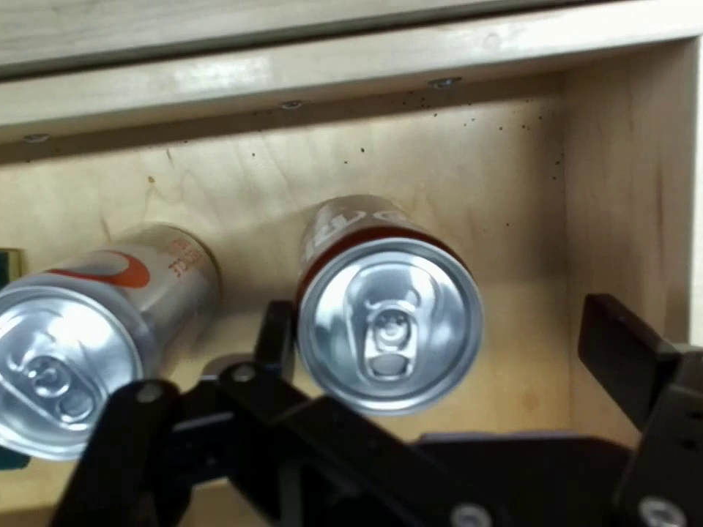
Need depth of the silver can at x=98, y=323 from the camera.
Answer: About 0.152 metres from the camera.
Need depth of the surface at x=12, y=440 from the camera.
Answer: About 0.154 metres from the camera.
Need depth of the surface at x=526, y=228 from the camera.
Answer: About 0.262 metres from the camera.
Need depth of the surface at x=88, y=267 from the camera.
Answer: About 0.167 metres from the camera.
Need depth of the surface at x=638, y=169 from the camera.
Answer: About 0.189 metres from the camera.
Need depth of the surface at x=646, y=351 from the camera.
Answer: About 0.130 metres from the camera.
